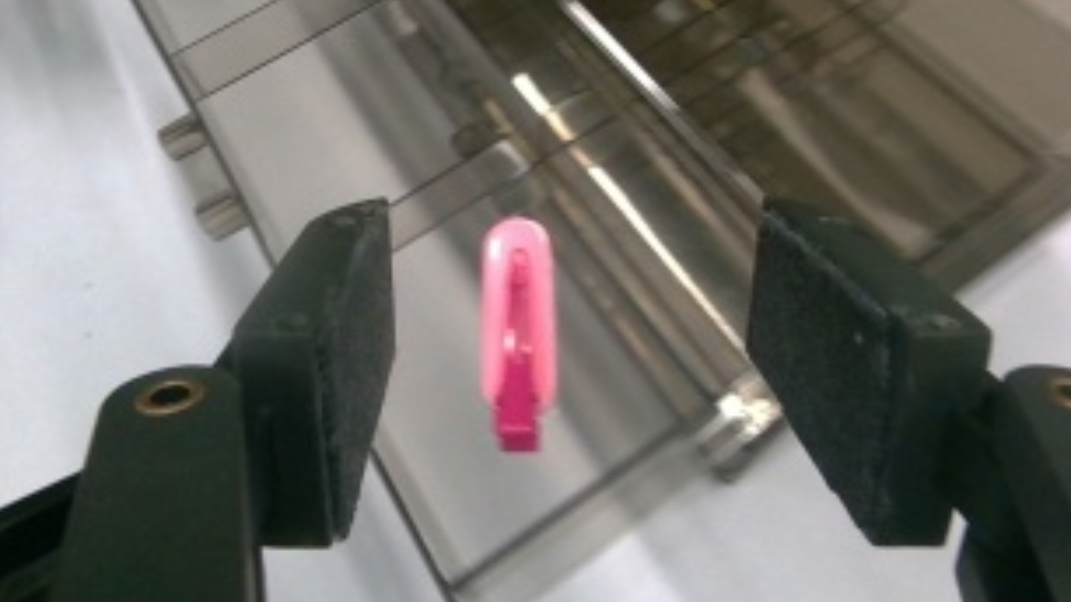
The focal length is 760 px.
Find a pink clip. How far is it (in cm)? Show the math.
Location: (516, 243)
Opposite edges: (519, 218), (519, 449)
Apparent size = 449 − 218 = 231 px
Physical size ≈ 5.1 cm
Depth = focal length × physical size / apparent size = 760 × 5.1 / 231 = 16.8 cm
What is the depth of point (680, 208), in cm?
25.2
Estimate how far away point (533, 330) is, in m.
0.156
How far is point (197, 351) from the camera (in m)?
0.244
